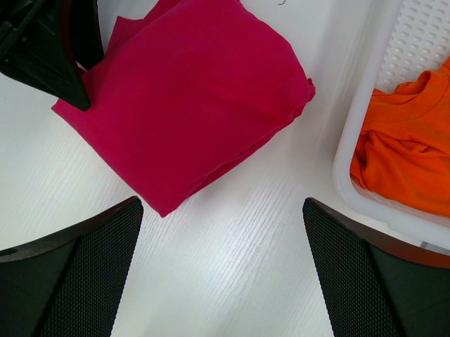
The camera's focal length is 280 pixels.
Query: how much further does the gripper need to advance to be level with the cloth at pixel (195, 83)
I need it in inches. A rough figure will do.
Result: 6 inches from the fingertips.
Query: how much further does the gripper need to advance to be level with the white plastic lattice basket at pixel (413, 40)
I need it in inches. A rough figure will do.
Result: 9 inches from the fingertips.
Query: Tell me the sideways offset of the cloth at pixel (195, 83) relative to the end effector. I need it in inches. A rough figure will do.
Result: It's 1 inch to the left.
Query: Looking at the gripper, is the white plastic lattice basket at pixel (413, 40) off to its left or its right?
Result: Right, I think.
